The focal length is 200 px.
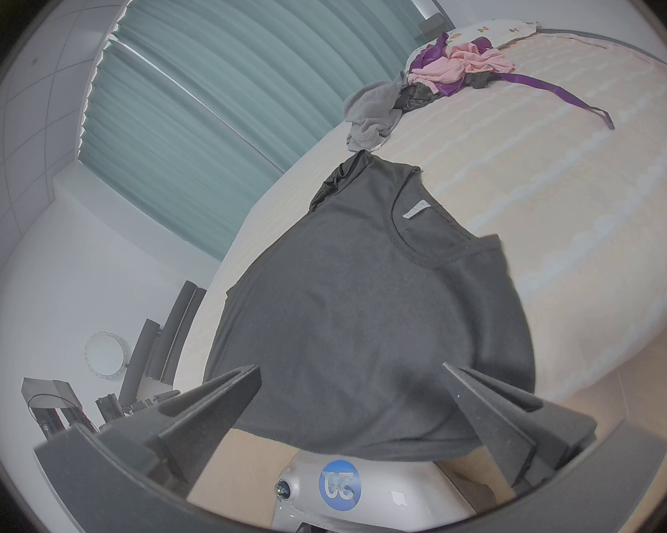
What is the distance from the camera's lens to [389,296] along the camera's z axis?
180 millimetres

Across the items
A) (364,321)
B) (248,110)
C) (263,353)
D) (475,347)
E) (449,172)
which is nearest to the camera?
(475,347)

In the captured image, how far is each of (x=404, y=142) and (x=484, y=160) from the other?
20.4 centimetres

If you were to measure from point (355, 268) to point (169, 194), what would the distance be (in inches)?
99.46

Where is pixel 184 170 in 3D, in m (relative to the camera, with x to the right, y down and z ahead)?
(-1.506, -0.961, 1.604)

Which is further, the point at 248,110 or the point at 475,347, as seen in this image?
the point at 248,110

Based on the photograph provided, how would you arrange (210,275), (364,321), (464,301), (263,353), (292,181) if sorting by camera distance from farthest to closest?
(210,275), (292,181), (263,353), (364,321), (464,301)

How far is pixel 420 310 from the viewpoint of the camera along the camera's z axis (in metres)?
0.148

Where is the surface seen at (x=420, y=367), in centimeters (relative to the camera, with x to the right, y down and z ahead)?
(6.1, 7.1, 12.1)

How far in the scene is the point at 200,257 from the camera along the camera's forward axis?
7.721 feet

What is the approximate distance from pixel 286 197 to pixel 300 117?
108.2 cm

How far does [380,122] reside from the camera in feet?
1.316

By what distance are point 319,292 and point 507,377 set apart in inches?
8.73

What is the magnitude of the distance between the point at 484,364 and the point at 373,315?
105 millimetres

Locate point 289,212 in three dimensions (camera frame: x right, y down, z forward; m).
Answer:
(-0.136, -0.163, 0.588)

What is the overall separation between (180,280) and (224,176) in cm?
136.8

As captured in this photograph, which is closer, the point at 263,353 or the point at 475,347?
the point at 475,347

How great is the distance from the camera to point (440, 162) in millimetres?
233

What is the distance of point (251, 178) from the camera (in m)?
1.725

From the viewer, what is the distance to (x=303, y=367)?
0.682ft

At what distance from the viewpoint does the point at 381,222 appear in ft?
0.814

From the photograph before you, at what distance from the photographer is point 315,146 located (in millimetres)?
1175
